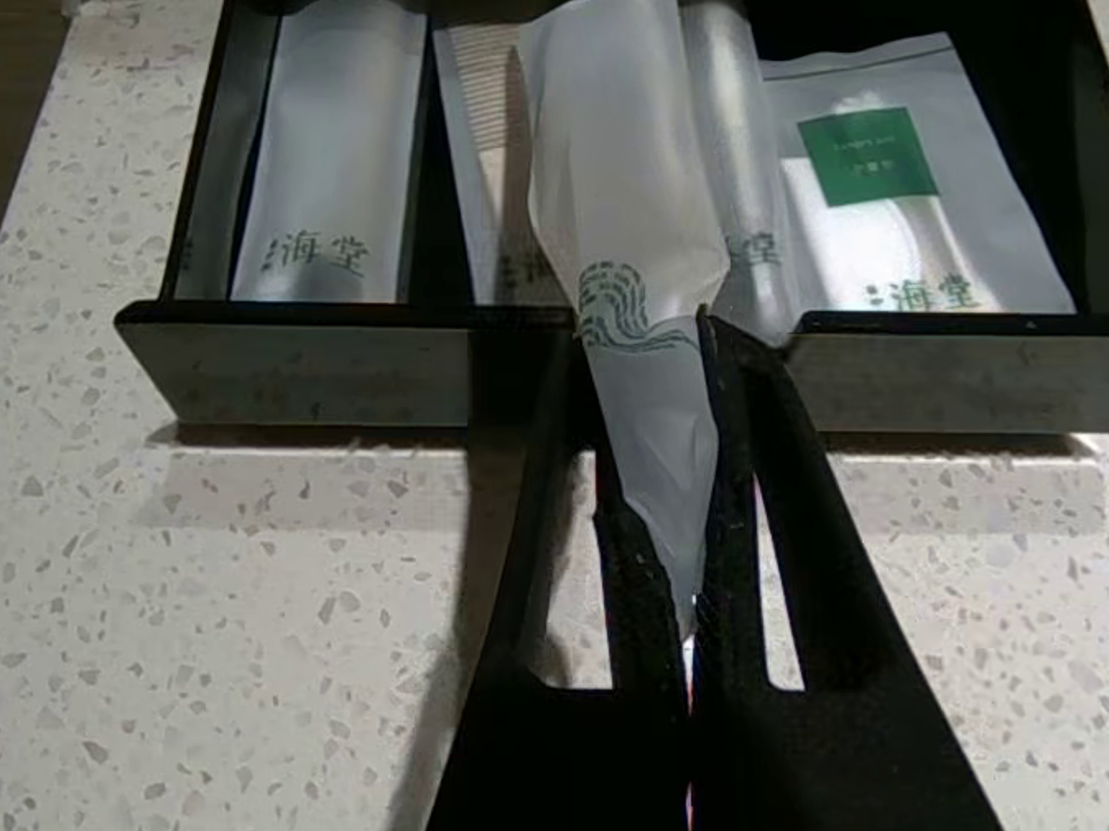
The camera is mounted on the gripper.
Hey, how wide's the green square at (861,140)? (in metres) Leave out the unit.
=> 0.028
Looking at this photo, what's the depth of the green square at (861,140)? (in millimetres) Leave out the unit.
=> 264
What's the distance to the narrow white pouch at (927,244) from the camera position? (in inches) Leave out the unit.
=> 9.8
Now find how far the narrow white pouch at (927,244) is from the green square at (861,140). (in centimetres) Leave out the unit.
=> 3.3
